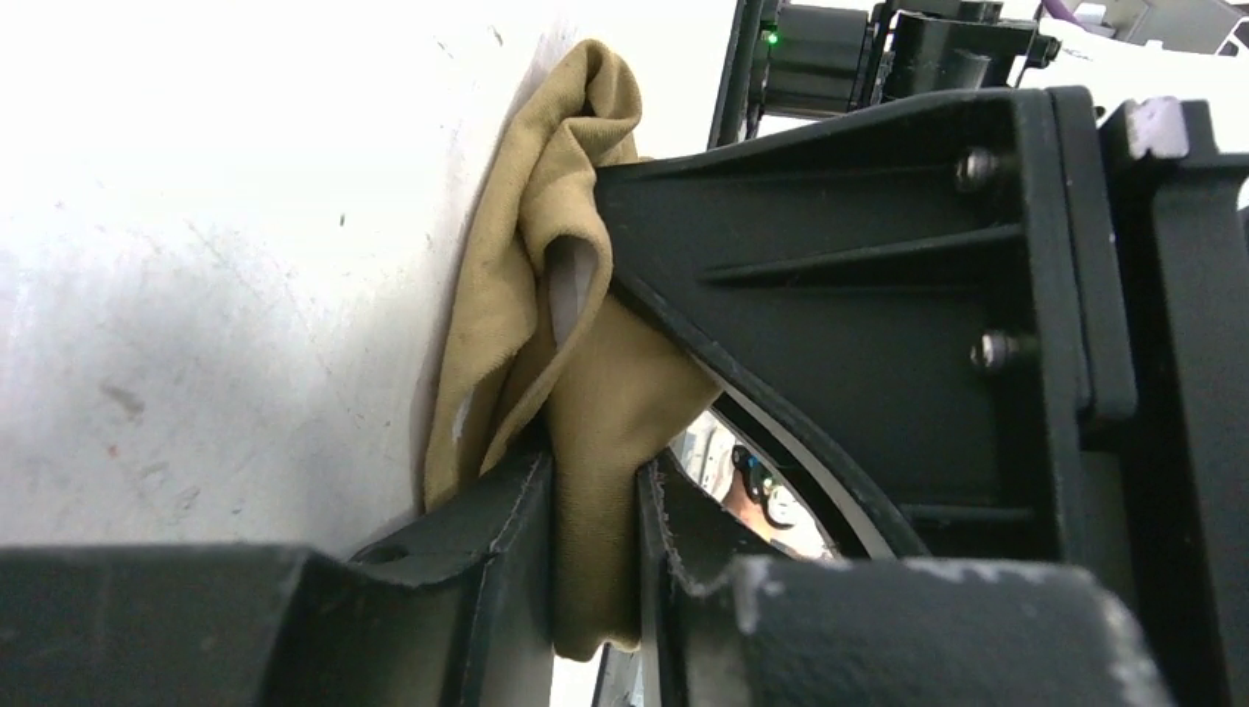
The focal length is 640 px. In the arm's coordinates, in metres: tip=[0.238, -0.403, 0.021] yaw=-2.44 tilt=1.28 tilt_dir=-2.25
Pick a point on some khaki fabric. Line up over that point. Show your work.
Khaki fabric: at (613, 383)
Going straight down, the gripper lands at: (599, 434)
Offset right in the image: about -0.017 m (as if seen from straight overhead; perspective puts the point's pixel right of the landing spot)
Offset up in the image: about 0.033 m
Image right, in the arm's axes = (cos(yaw), sin(yaw)) = (cos(-2.44), sin(-2.44)) = (-0.764, -0.645)
Image up, in the arm's axes = (-sin(yaw), cos(yaw)) = (0.645, -0.764)
Move = offset right * image right + offset up * image up = -0.017 * (-0.764, -0.645) + 0.033 * (0.645, -0.764) = (0.034, -0.014) m
Goal = tip + move = (0.238, -0.403) + (0.034, -0.014) = (0.272, -0.417) m
Distance to move = sqrt(0.034^2 + (-0.014)^2) = 0.037 m
Lined up before the move (within 0.02 m)? 0.037 >= 0.02, so no
